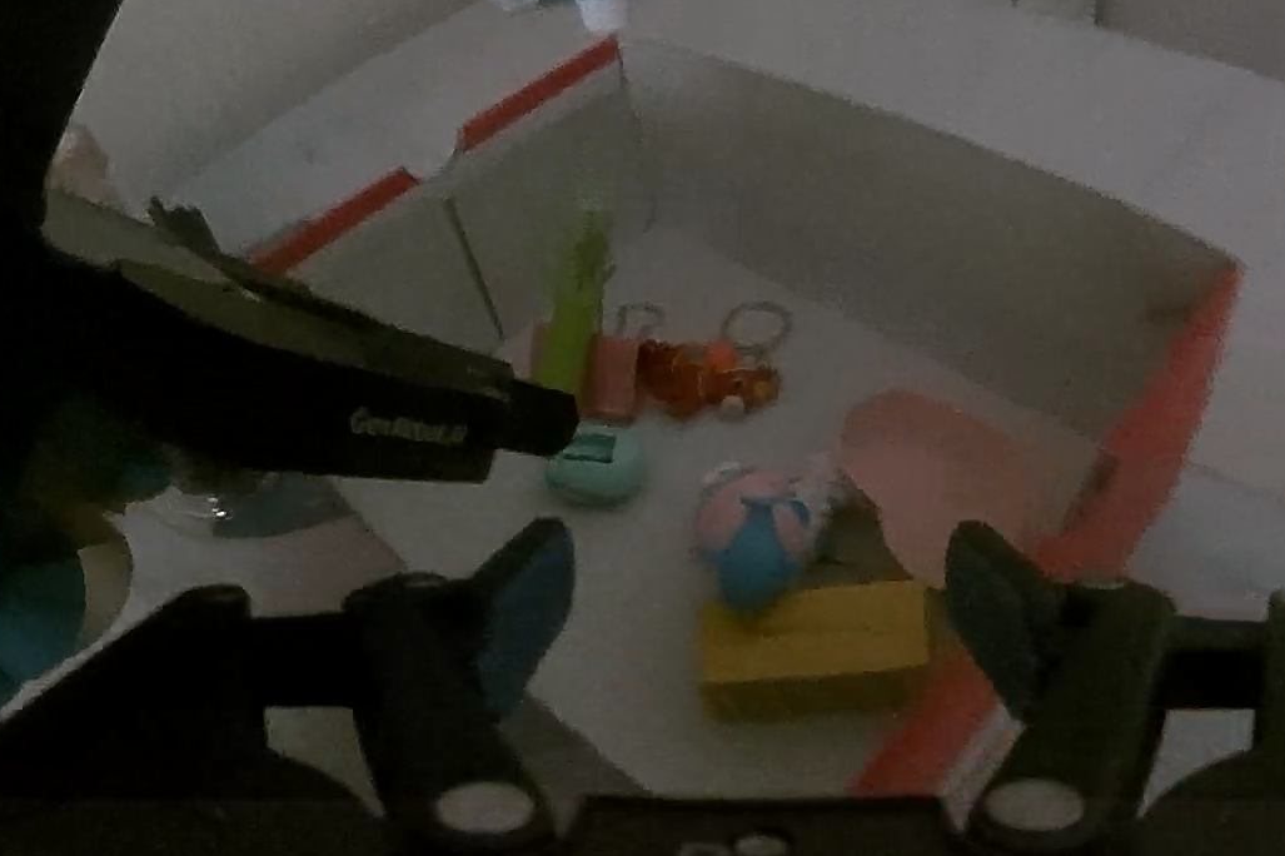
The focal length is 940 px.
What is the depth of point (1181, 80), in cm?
51.2
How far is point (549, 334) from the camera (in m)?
0.362
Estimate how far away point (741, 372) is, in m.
0.371
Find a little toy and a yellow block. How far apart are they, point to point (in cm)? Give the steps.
Little toy: at (758, 527), depth ≈ 27.0 cm
Yellow block: at (815, 651), depth ≈ 25.9 cm
Gap in the image plane ≈ 3.9 cm
Depth gap = 27.0 - 25.9 = 1.1 cm
Total distance = √(gap in the image plane² + depth gap²) = √(3.9² + 1.1²) = 4.1 cm
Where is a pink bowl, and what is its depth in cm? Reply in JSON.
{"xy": [932, 471], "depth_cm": 29.7}
